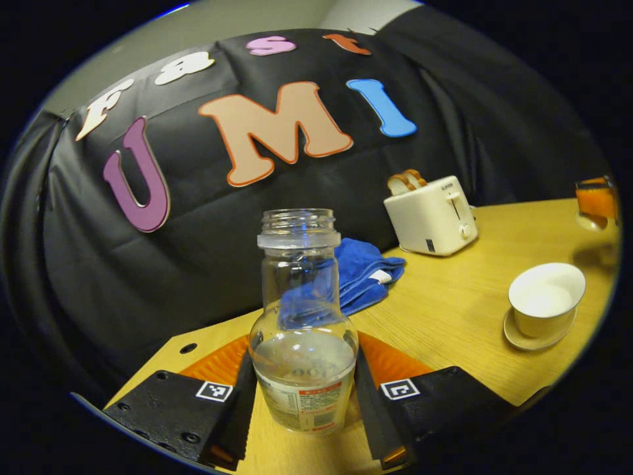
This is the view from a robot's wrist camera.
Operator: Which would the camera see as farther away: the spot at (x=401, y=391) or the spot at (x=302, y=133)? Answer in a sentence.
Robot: The spot at (x=302, y=133) is more distant.
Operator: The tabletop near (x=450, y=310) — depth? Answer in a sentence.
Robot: It's 223 millimetres away.
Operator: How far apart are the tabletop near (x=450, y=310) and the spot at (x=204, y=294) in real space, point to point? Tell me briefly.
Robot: 542 millimetres
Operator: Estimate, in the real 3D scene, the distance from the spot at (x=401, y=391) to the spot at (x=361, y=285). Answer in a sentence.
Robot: That's roughly 312 millimetres.
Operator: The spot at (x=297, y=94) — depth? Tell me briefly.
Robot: Depth: 462 millimetres.
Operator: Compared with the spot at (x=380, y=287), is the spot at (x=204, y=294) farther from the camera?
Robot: Yes.
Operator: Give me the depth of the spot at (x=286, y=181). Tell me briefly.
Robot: About 489 millimetres.
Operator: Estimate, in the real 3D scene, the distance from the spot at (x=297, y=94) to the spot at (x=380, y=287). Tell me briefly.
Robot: About 589 millimetres.
